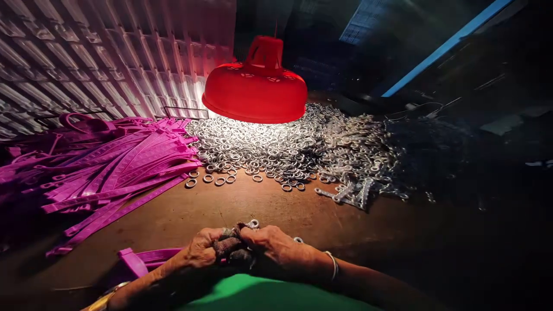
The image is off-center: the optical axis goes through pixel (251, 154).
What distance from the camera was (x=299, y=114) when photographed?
0.33 m

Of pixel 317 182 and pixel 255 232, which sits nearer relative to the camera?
pixel 255 232

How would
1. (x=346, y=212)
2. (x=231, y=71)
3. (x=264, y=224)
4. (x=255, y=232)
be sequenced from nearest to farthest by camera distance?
1. (x=255, y=232)
2. (x=231, y=71)
3. (x=264, y=224)
4. (x=346, y=212)

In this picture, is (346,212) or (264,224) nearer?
(264,224)

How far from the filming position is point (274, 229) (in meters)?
0.24

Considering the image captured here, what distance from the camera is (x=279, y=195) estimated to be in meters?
0.39

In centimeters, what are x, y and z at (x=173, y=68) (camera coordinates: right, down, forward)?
(-21.0, -30.8, 36.2)

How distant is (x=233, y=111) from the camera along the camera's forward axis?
274 mm

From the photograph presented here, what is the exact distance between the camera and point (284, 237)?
226mm

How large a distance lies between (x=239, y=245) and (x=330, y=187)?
1.166 ft

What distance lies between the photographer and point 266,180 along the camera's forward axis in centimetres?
41.3

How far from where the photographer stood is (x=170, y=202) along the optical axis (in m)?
0.34

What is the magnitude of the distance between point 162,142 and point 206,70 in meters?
0.30

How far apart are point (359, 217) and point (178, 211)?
1.590ft

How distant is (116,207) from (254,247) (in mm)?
333

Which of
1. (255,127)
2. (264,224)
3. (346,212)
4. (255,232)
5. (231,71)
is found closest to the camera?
(255,232)

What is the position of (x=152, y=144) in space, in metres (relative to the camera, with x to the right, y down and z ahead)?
(-0.274, -0.039, 0.371)

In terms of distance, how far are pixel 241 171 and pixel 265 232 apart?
22.9 centimetres

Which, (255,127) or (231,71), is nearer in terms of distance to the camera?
(231,71)

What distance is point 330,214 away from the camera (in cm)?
36.8

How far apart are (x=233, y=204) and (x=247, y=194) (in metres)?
0.05

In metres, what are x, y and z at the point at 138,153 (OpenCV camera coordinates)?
(-0.282, -0.005, 0.336)

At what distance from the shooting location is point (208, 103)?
0.996ft
